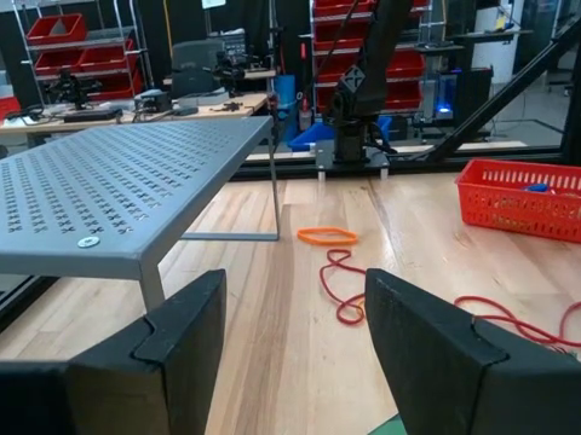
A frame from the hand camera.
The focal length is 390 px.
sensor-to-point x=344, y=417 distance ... 0.264 metres
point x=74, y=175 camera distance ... 0.277 metres
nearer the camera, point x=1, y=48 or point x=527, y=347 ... point x=527, y=347
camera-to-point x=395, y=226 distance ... 0.522 metres
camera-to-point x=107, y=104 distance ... 2.242 metres
